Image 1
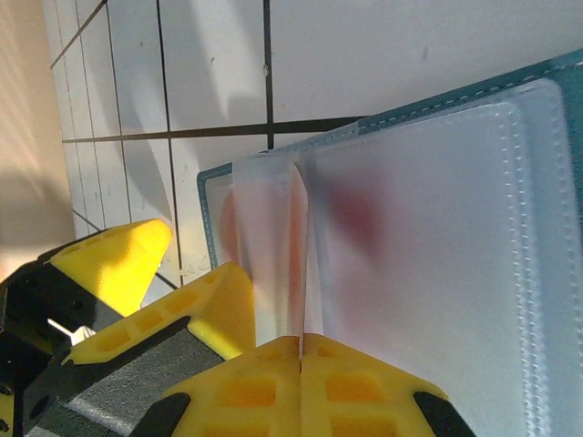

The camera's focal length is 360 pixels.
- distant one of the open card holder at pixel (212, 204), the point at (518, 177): open card holder at pixel (212, 204)
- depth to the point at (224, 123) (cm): 16.0
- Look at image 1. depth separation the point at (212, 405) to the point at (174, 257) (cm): 17.4
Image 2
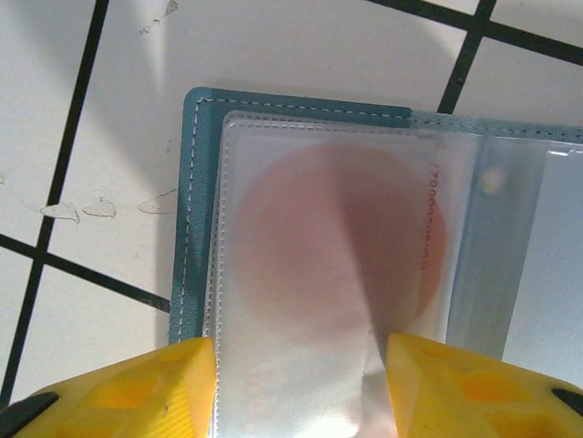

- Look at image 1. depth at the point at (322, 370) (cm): 7.1
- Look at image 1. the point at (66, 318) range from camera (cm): 19.6
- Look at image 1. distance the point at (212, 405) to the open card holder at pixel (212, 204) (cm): 12.8
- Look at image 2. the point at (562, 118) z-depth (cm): 9.0
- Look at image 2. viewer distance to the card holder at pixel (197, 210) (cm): 10.2
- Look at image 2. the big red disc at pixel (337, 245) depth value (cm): 9.9
